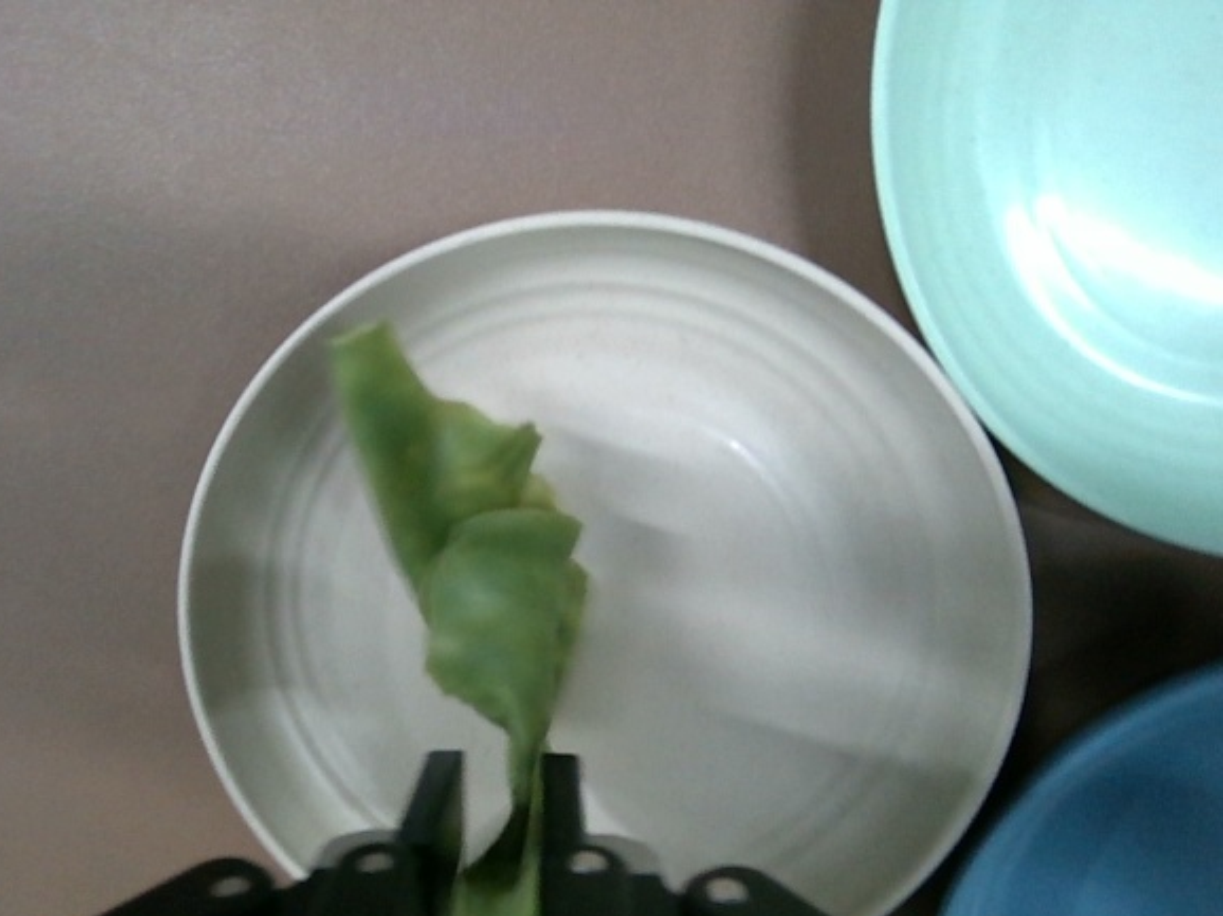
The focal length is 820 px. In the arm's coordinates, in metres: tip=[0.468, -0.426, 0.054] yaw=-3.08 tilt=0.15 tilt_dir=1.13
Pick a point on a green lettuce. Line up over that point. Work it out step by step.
Green lettuce: at (470, 574)
Where the gripper would land: (501, 826)
Offset right in the image ≈ -0.004 m
Offset up in the image ≈ 0.053 m
Image right, in the arm's axes = (cos(yaw), sin(yaw)) = (cos(-3.08), sin(-3.08)) = (-0.998, -0.062)
Image up, in the arm's axes = (-sin(yaw), cos(yaw)) = (0.062, -0.998)
Move = offset right × image right + offset up × image up = -0.004 × (-0.998, -0.062) + 0.053 × (0.062, -0.998) = (0.007, -0.053) m
Goal = tip + move = (0.468, -0.426) + (0.007, -0.053) = (0.475, -0.479) m
Distance to move = √(0.007² + (-0.053)²) = 0.053 m
Lined up to begin with (within 0.02 m)? 0.053 ≥ 0.02, so no
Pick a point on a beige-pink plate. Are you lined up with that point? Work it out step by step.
Beige-pink plate: at (781, 593)
Where the gripper would land: (501, 826)
Offset right in the image ≈ 0.063 m
Offset up in the image ≈ 0.034 m
Image right, in the arm's axes = (cos(yaw), sin(yaw)) = (cos(-3.08), sin(-3.08)) = (-0.998, -0.062)
Image up, in the arm's axes = (-sin(yaw), cos(yaw)) = (0.062, -0.998)
Move = offset right × image right + offset up × image up = 0.063 × (-0.998, -0.062) + 0.034 × (0.062, -0.998) = (-0.061, -0.038) m
Goal = tip + move = (0.468, -0.426) + (-0.061, -0.038) = (0.407, -0.464) m
Distance to move = √((-0.061)² + (-0.038)²) = 0.072 m
Lined up (within 0.02 m)? 0.072 ≥ 0.02, so no
